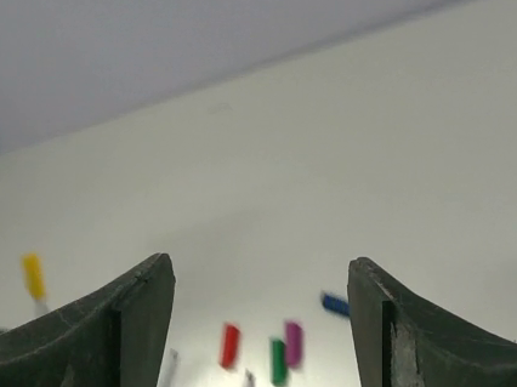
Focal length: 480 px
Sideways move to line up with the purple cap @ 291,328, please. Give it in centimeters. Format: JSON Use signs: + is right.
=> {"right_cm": 1.5}
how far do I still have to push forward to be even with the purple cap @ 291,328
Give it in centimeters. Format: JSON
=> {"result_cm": 11.3}
